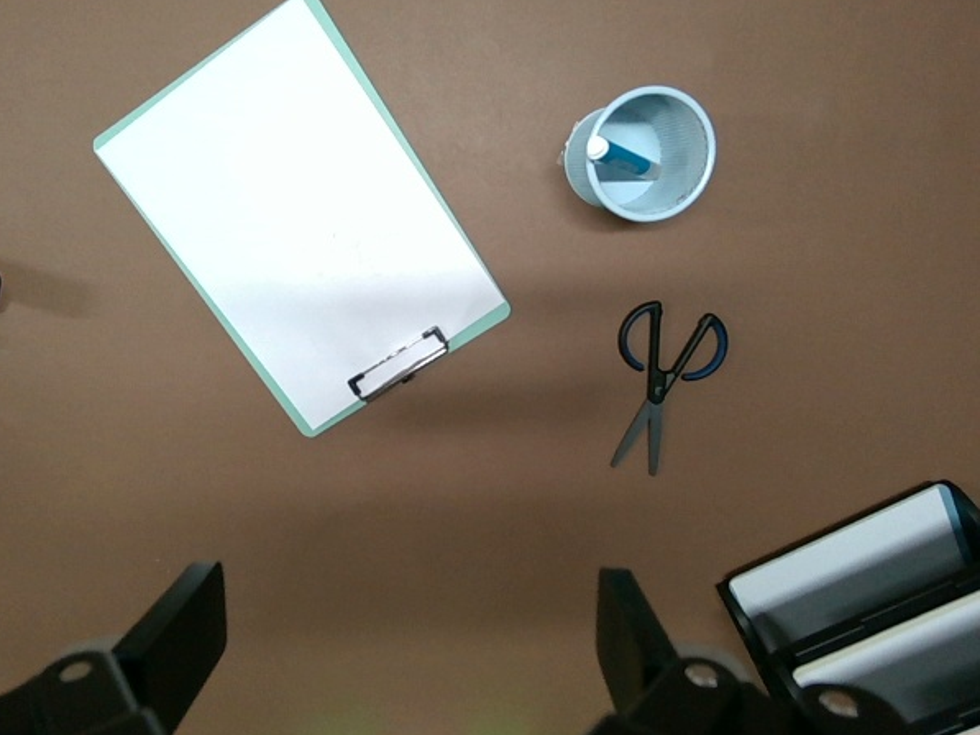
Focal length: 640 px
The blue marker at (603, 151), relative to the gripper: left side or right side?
I'm going with right.
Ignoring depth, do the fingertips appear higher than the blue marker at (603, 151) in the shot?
No.
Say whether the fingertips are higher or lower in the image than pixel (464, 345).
The fingertips are lower in the image.
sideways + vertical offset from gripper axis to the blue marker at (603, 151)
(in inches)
Move 4 inches right and 6 inches up.
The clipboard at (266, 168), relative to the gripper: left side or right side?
I'm going with left.
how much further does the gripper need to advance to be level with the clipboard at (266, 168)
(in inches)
15 inches in the pointing direction.
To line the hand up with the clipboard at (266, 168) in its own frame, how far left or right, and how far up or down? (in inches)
You'd move 6 inches left and 7 inches up.
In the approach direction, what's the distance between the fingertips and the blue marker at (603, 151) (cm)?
Roughly 27 centimetres.
